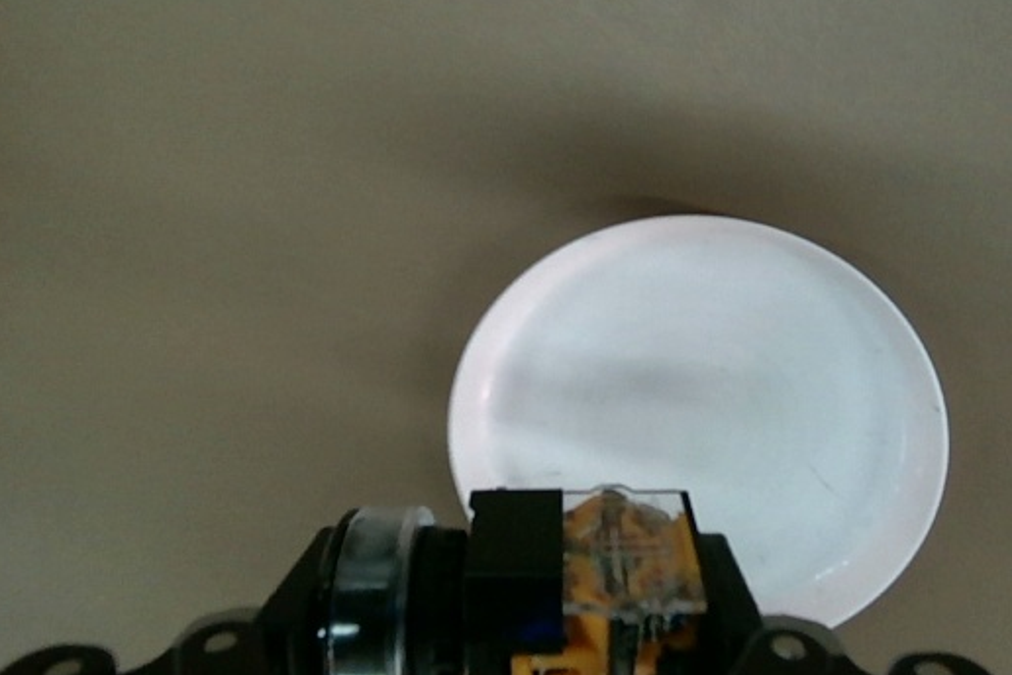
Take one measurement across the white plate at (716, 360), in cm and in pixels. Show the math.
Actual span ≈ 17.8 cm
Edges: (486, 316), (942, 483)
Apparent span = √((942 - 486)² + (483 - 316)²) = 486 px
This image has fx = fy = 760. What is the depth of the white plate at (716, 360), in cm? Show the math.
Depth = focal length × actual span / apparent span = 760 × 17.8 / 486 = 27.8 cm
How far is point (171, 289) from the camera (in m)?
0.323
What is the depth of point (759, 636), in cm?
11.4
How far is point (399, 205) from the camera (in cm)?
29.7
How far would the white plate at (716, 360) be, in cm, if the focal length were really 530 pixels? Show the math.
Depth = focal length × actual span / apparent span = 530 × 17.8 / 486 = 19.4 cm
